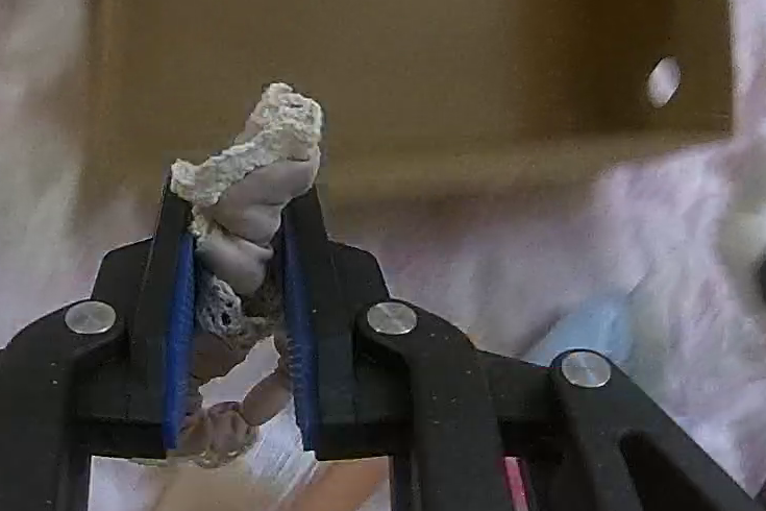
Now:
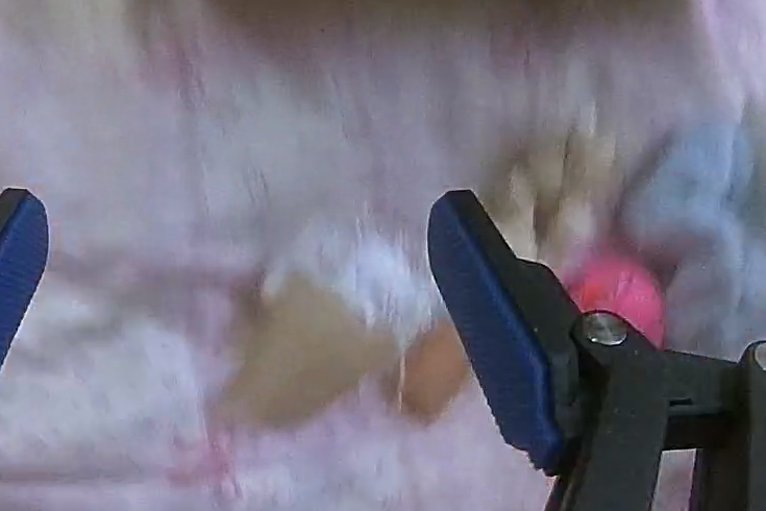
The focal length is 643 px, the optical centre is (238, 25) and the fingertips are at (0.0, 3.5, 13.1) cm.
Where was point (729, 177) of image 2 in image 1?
[604, 344]
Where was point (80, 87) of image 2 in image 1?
[32, 289]
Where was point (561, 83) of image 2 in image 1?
[446, 285]
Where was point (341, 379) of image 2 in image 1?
out of view
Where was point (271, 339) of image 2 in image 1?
[179, 481]
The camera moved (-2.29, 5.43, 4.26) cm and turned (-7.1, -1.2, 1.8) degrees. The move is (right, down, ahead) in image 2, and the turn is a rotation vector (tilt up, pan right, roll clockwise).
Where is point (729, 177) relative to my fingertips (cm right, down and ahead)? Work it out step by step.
Match in image 1: (604, 344)
Lens distortion: too large to triangulate
Depth: about 18.6 cm
Right of the camera: about 18.6 cm
Down from the camera: about 5.8 cm
From the fingertips = (right, down, depth) - fingertips = (18.6, 5.8, 18.6) - (0.0, 3.5, 13.1) = (18.6, 2.3, 5.5) cm
Between the fingers? no
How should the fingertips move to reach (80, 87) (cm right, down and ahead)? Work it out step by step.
Match in image 1: (32, 289)
Lens distortion: too large to triangulate
Depth: about 19.5 cm
Right of the camera = (x - centre x) * depth / focal length = (80 - 238) * 19.5 / 643 = -4.8 cm
Down from the camera = (y - centre y) * depth / focal length = (87 - 25) * 19.5 / 643 = 1.9 cm
From the fingertips = (right, down, depth) - fingertips = (-4.8, 1.9, 19.5) - (0.0, 3.5, 13.1) = (-4.8, -1.6, 6.4) cm
Between the fingers? no
